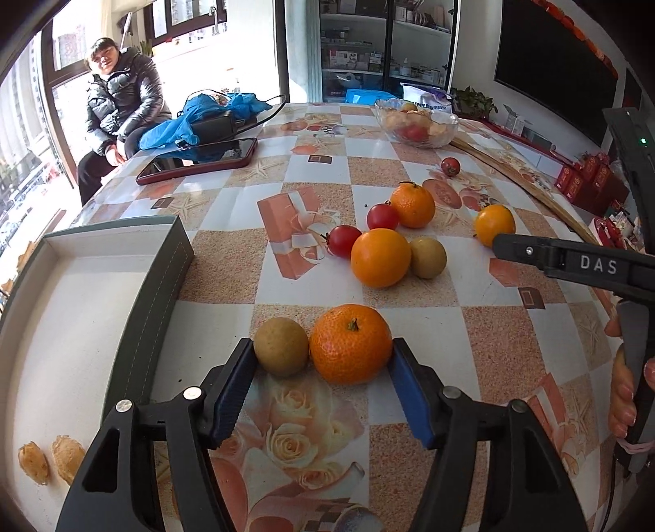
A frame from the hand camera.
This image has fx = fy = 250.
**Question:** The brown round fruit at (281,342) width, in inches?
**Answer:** 1.0 inches

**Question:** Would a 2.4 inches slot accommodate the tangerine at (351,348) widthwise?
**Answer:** yes

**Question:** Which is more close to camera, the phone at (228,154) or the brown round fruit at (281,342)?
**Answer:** the brown round fruit

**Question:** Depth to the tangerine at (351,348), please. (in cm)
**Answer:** 9.6 centimeters

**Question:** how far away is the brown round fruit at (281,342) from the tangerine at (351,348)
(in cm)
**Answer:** 3.0 centimeters

